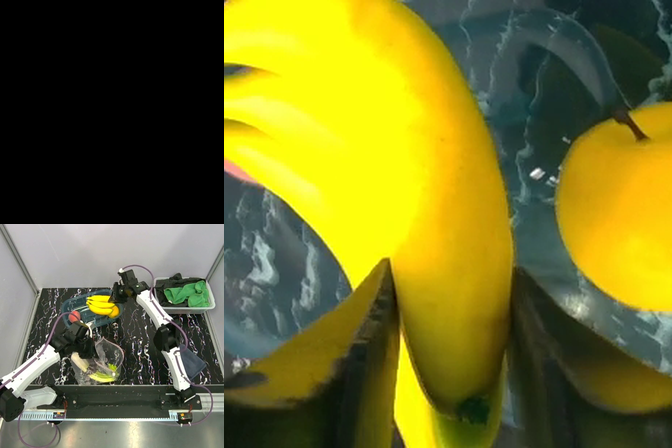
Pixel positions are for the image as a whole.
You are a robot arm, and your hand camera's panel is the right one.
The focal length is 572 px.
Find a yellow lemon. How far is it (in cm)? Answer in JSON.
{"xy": [662, 203], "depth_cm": 18.3}
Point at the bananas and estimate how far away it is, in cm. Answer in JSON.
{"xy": [370, 181], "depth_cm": 13.9}
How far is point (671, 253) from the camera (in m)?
0.186
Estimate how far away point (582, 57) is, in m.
0.271
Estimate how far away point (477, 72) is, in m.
0.305
